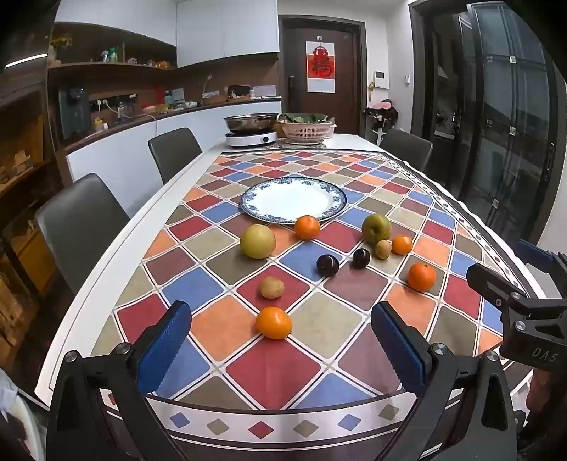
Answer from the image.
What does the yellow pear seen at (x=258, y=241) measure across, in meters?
Maybe 0.050m.
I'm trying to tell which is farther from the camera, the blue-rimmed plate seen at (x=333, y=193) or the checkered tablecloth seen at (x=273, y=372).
That's the blue-rimmed plate.
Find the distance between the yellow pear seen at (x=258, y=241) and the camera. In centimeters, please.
Estimated at 28.8cm.
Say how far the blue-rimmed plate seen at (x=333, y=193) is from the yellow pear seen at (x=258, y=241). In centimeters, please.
24.7cm
